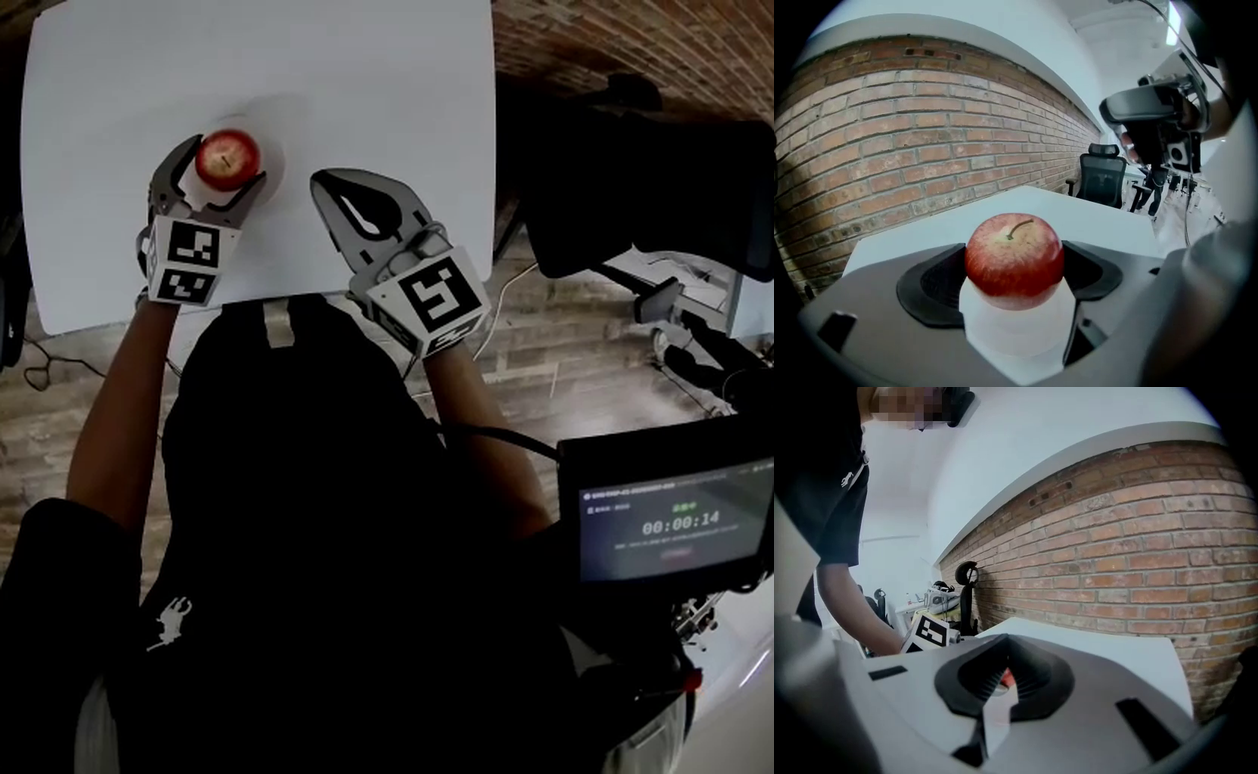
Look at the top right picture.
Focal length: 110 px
Query: How much distance separates the camera from the apple @ (1014, 254)? Reply in plain English.
Result: Estimated at 5.4 cm.
Query: How far does the point at (989, 139) lie from the point of view of this shot? Reply in plain English.
Result: Depth: 45.6 cm.
Query: In this image, is the point at (986, 100) over 20 cm away from the camera? True or false?
Result: true
